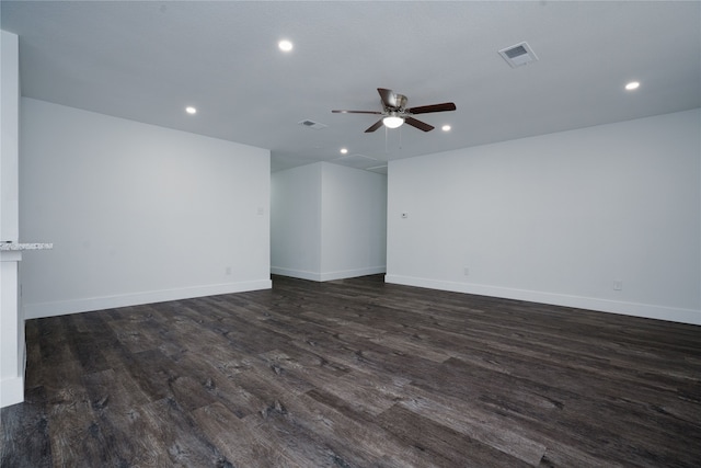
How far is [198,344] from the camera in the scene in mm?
2934

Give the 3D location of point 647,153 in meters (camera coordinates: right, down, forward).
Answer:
(3.92, -1.05, 4.14)

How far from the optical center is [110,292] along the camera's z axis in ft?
13.9

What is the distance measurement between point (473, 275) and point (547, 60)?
3672 mm

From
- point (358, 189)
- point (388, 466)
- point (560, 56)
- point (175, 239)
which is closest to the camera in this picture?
point (388, 466)

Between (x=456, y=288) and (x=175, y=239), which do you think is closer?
(x=175, y=239)

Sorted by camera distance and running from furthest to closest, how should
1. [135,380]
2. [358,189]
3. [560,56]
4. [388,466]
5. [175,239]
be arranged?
[358,189] → [175,239] → [560,56] → [135,380] → [388,466]

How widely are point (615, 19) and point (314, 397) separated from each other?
11.0 feet

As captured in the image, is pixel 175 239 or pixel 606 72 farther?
pixel 175 239

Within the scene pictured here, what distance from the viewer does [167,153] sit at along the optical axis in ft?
15.5

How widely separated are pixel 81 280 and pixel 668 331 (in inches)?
278

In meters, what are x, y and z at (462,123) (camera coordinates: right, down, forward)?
(1.56, -1.54, 4.36)

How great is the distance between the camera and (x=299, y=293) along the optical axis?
5.49 meters

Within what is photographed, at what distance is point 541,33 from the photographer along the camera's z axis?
240 cm

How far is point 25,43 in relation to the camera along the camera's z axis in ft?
8.40

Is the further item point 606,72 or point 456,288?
point 456,288

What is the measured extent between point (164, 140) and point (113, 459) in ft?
14.5

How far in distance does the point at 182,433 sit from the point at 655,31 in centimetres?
415

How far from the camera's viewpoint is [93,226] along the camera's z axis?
4117 mm

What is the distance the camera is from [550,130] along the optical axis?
15.5 feet

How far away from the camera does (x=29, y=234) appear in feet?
12.2

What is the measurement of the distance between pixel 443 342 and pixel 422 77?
2.61 metres

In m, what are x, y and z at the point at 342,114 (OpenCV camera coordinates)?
(-0.11, -1.55, 4.07)
